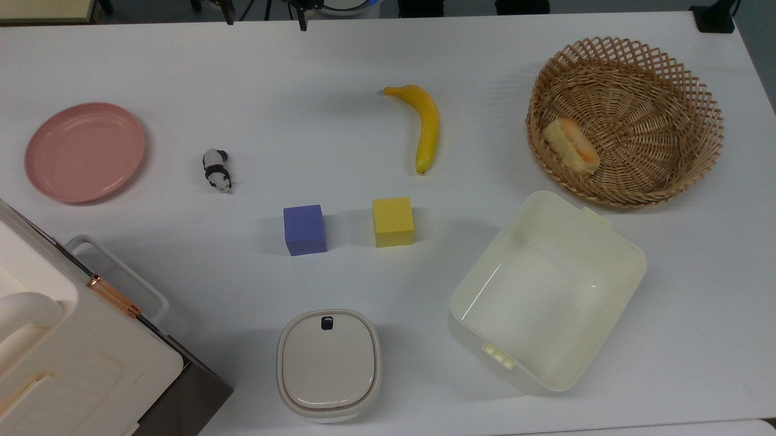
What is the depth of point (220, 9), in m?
0.661
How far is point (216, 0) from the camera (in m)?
0.638
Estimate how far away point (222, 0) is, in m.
0.637
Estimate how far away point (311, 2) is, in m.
0.628
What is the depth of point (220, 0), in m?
0.639
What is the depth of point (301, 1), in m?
0.631
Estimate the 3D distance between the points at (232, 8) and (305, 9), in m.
0.104
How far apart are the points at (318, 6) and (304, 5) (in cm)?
1.7
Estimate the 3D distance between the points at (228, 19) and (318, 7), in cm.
12.2
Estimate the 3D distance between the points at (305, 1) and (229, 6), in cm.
10.0
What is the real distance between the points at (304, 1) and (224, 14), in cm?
11.0
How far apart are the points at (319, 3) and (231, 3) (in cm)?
12.0
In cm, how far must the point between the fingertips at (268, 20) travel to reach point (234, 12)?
4.4
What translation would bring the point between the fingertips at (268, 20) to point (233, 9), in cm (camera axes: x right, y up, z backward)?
-4.2, 1.2, 0.6
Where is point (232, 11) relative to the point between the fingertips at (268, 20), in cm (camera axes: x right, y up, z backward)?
-4.3, 0.9, 0.9
